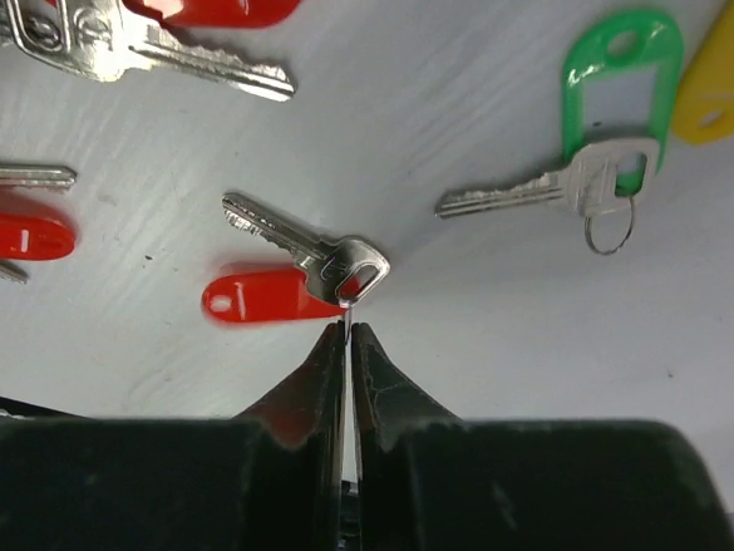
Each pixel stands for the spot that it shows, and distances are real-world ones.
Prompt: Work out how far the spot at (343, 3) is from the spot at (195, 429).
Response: Roughly 0.082 metres.

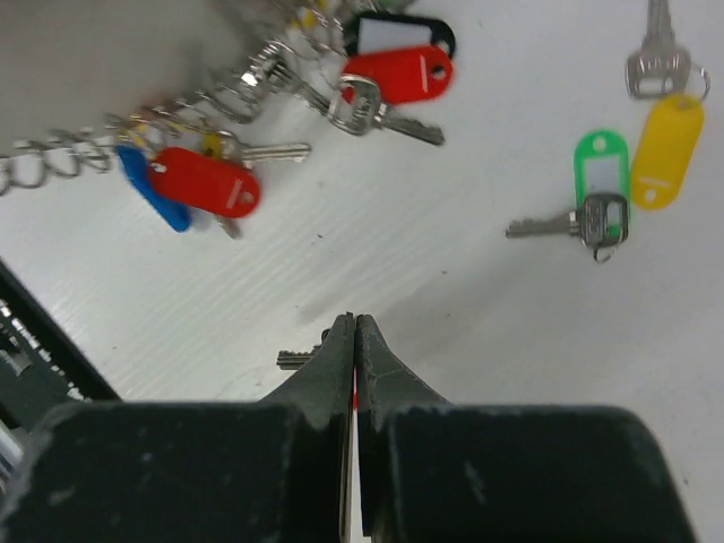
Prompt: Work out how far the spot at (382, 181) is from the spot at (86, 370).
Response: Roughly 0.179 metres.

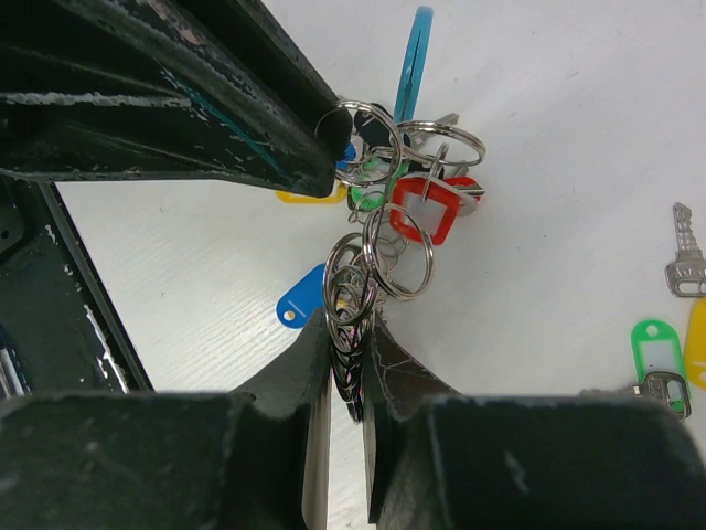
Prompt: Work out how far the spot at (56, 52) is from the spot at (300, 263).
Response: Roughly 0.194 metres.

